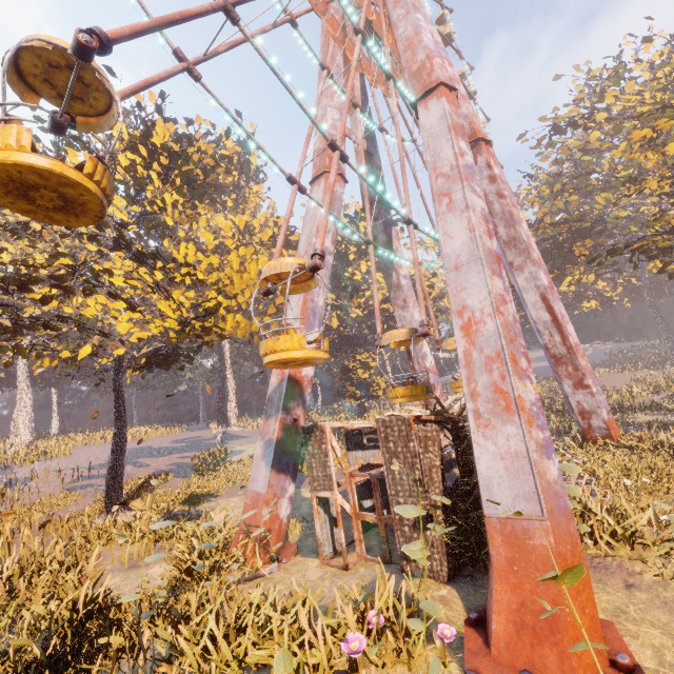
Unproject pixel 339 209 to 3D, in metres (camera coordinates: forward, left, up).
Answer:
(16.44, -0.13, 6.24)

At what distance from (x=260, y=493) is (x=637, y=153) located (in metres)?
25.1

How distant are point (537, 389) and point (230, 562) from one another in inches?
385

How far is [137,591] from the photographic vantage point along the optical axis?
9664 mm

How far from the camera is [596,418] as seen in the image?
1641 cm

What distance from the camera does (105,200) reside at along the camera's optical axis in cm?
579

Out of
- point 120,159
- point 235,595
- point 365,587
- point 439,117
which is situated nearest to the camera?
point 365,587

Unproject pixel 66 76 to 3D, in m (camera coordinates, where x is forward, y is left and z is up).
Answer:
(5.98, 4.80, 4.63)

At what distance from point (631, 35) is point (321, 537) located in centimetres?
4210

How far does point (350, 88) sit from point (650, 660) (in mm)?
16315

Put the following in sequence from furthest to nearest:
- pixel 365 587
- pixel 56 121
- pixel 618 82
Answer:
pixel 618 82 > pixel 365 587 > pixel 56 121

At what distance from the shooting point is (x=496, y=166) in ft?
52.1

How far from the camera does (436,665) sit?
378 cm

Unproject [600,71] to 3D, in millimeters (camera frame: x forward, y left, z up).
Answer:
(26766, -20952, 21120)

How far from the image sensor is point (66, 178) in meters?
5.06

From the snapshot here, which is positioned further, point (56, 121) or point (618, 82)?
point (618, 82)

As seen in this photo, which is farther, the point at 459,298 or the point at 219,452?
the point at 219,452

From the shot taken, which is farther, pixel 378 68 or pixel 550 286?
pixel 378 68

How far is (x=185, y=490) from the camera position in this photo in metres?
18.6

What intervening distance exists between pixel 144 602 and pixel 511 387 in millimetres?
10328

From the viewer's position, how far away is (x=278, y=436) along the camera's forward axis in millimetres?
11750

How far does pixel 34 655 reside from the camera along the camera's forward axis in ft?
21.7

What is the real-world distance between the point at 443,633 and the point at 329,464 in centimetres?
504
